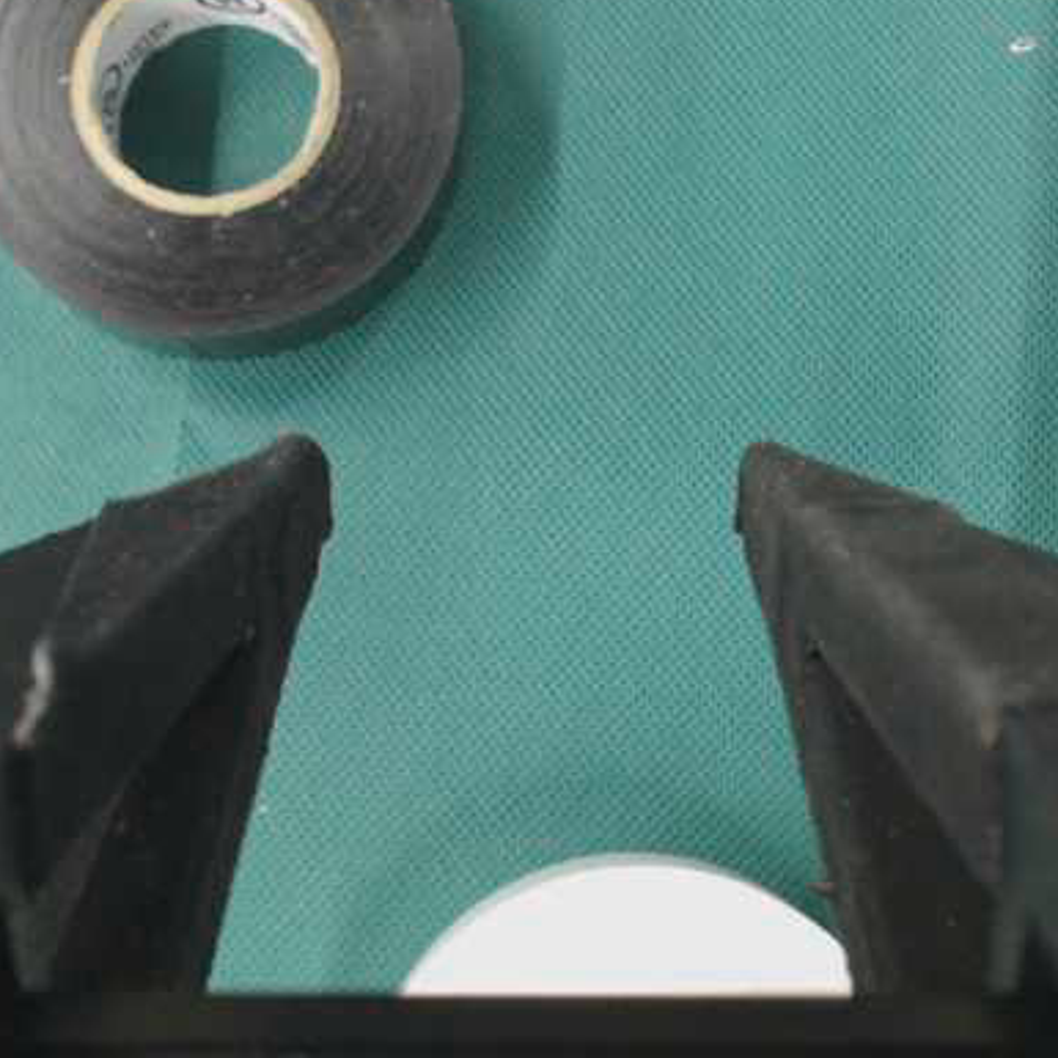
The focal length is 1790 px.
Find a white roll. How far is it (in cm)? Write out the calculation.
Position in the image: (627, 935)
Edges: (449, 926), (820, 926)
Size in pixels = 820 - 449 = 371 px
Real size ≈ 4.8 cm
Distance = focal length * real size / size in pixels = 1790 * 4.8 / 371 = 23.2 cm
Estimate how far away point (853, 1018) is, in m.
0.087
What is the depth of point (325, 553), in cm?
25.3
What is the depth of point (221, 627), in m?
0.119
